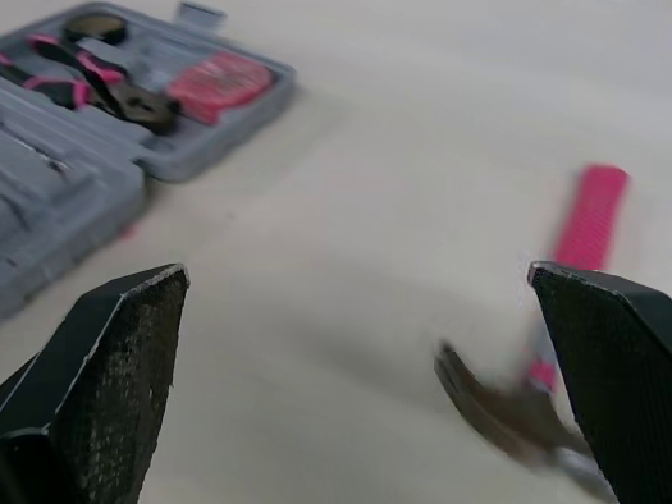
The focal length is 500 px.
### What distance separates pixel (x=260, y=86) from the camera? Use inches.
11.7 in

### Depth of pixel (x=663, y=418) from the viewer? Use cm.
6.6 cm

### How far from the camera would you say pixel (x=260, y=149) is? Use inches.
11.2 in

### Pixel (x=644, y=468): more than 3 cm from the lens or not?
Yes

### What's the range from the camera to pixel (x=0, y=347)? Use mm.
187 mm

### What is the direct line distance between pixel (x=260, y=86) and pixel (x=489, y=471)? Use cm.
23.8 cm

